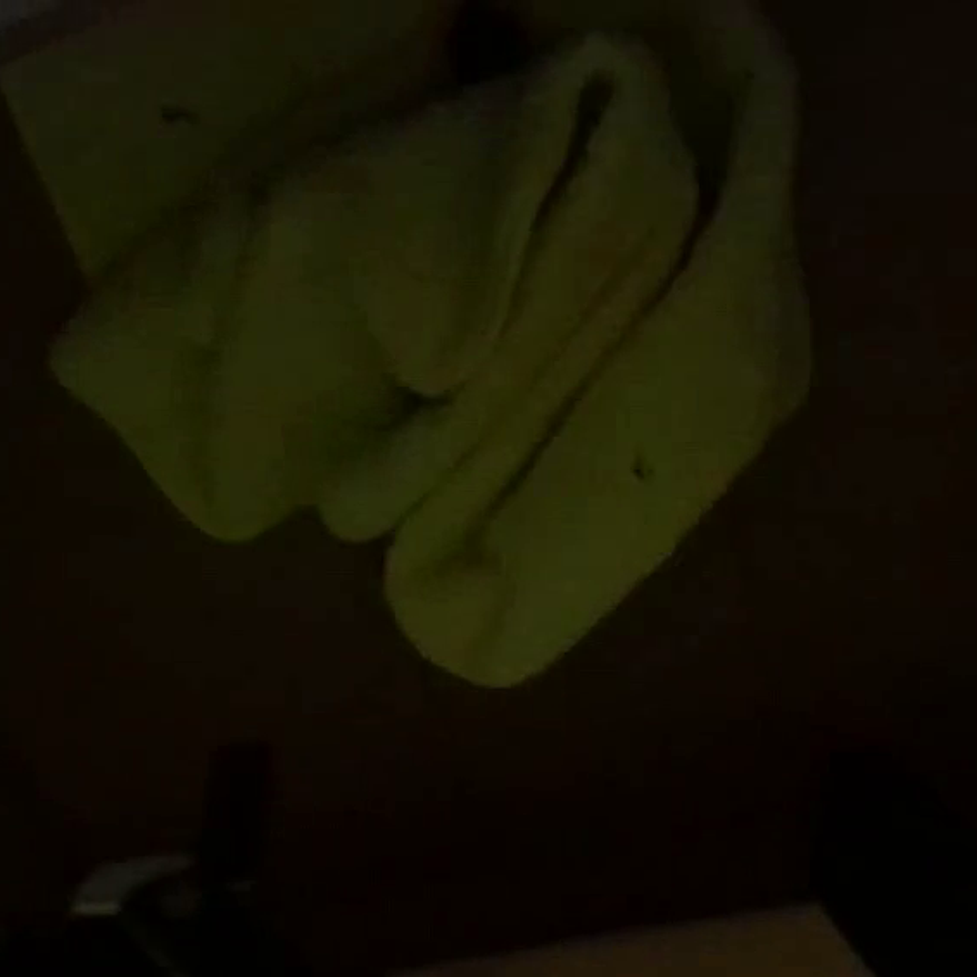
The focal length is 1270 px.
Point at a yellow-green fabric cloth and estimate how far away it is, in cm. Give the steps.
Pixel: (454, 339)
Edge pixels: (352, 136), (699, 516)
Size in the image = √((699 − 352)² + (516 − 136)²) = 515 px
Physical size ≈ 14.3 cm
Depth = focal length × physical size ÷ size in the image = 1270 × 14.3 ÷ 515 = 35.3 cm
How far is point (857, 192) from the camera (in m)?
0.344
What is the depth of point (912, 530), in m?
0.390
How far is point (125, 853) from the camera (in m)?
0.491
